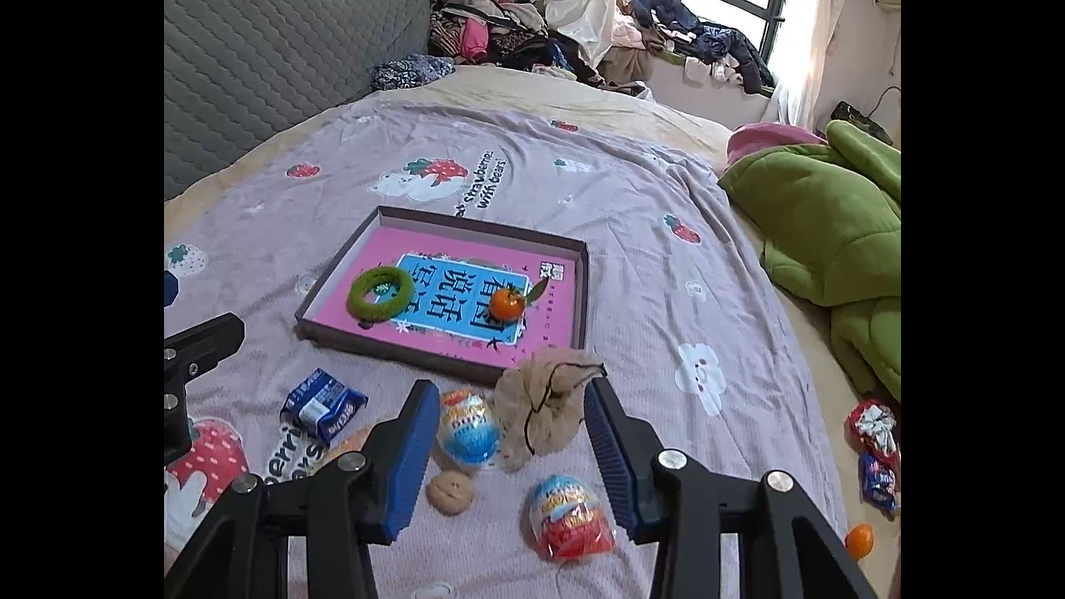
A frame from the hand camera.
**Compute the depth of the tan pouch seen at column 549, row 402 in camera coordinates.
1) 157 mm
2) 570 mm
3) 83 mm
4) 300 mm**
4)

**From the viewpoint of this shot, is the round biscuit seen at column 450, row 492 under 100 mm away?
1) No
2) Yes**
1)

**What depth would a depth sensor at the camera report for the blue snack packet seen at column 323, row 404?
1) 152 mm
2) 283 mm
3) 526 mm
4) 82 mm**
2)

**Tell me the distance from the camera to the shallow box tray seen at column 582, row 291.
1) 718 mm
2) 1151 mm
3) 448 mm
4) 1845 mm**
3)

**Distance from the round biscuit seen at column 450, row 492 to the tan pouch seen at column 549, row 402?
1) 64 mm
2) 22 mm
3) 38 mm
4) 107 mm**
4)

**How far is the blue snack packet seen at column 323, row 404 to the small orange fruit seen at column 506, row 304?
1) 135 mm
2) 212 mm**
2)

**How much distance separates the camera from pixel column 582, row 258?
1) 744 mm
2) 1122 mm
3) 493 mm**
3)

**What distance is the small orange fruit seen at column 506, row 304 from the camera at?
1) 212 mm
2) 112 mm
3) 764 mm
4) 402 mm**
4)

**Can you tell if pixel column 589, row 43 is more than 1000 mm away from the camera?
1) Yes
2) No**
1)

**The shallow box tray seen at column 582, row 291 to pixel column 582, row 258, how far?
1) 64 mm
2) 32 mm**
1)

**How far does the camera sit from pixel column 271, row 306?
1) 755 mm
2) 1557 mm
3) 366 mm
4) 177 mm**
3)

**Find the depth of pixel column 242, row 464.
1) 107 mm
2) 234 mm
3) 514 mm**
2)

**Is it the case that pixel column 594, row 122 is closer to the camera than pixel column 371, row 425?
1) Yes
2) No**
2)

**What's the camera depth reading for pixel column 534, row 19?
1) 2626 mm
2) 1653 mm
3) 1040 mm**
2)

